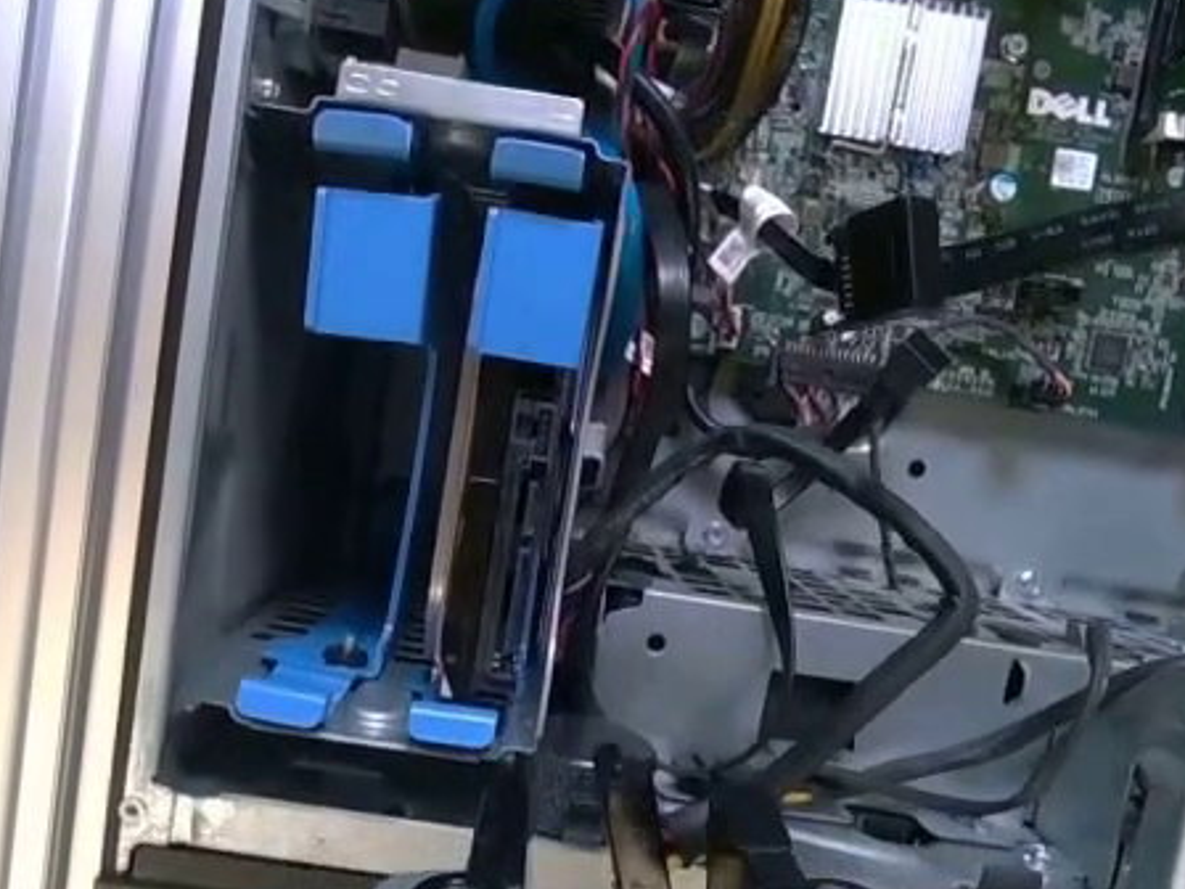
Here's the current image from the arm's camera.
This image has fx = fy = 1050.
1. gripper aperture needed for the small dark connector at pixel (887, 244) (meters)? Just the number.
0.012
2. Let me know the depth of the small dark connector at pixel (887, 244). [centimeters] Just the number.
13.0
